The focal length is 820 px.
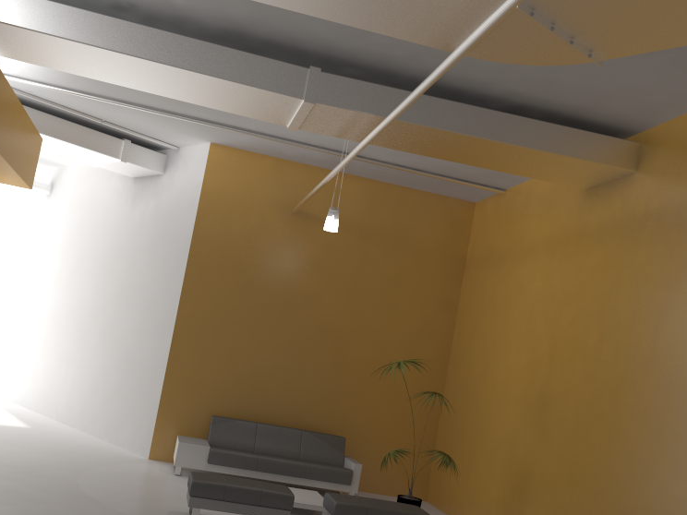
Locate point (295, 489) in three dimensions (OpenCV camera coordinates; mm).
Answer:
(-587, 2812, 9790)

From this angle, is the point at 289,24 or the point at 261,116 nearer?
the point at 289,24

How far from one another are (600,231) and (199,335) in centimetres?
561

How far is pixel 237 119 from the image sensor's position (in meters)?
10.3

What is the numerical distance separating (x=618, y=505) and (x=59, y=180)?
11896 mm

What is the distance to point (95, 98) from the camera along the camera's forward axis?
1027 centimetres

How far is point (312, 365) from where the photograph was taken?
11663 millimetres

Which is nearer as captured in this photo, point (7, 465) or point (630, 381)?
point (630, 381)

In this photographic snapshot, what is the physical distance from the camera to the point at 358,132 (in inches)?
324

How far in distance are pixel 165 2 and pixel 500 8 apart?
11.7ft

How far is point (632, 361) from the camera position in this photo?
747 cm

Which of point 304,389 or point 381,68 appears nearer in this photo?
point 381,68

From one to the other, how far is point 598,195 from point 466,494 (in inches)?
166

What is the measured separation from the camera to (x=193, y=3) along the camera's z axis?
276 inches

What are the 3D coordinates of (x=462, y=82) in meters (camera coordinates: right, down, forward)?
(1.10, -1.63, 7.73)

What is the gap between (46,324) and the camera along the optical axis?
14.5 m

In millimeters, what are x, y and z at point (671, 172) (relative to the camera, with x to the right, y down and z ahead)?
(2979, -772, 7537)

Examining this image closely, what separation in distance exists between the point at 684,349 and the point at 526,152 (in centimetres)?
241

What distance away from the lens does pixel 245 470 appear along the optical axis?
1030 cm

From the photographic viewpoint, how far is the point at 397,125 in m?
7.82

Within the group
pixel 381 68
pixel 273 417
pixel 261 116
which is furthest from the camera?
pixel 273 417

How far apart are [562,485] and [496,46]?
4.58 m

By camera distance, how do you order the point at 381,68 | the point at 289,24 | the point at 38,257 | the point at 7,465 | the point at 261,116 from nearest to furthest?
1. the point at 289,24
2. the point at 381,68
3. the point at 261,116
4. the point at 7,465
5. the point at 38,257
